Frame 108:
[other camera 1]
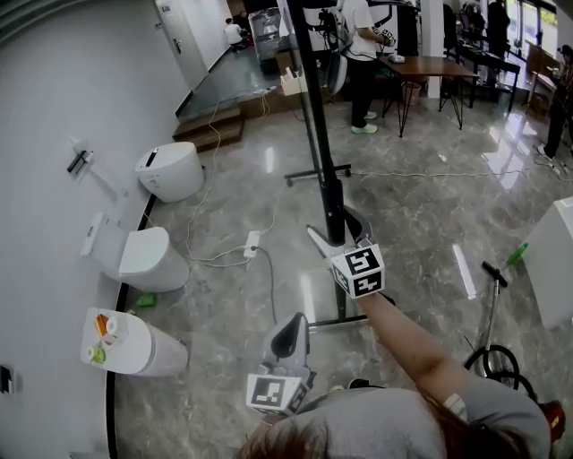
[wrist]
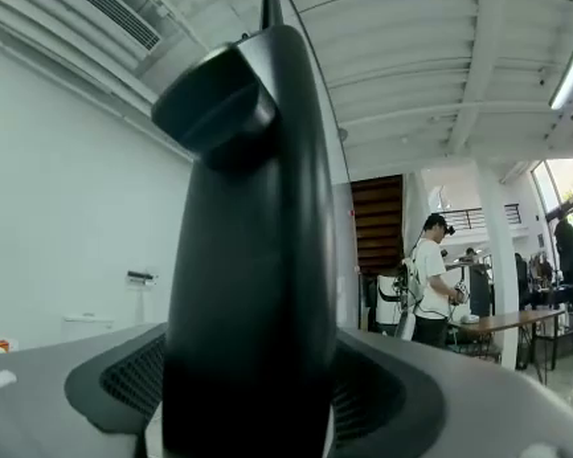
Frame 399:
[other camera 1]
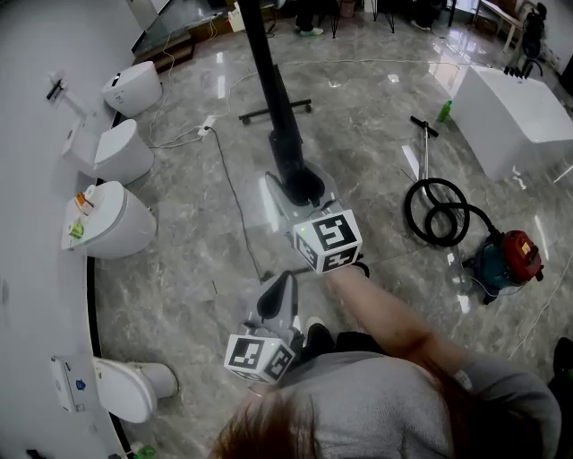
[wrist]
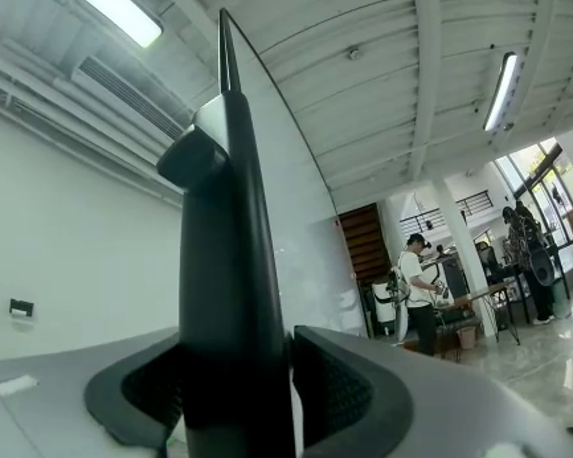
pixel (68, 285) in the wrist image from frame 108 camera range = 2.9 ft.
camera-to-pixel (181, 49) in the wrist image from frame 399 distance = 3.4 ft.
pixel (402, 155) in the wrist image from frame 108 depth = 8.0 ft.
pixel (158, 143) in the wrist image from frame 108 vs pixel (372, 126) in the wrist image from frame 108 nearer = Pixel (158, 143) in the wrist image from frame 108.
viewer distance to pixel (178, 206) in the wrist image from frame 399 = 7.4 ft.
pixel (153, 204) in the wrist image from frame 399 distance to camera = 6.4 ft.
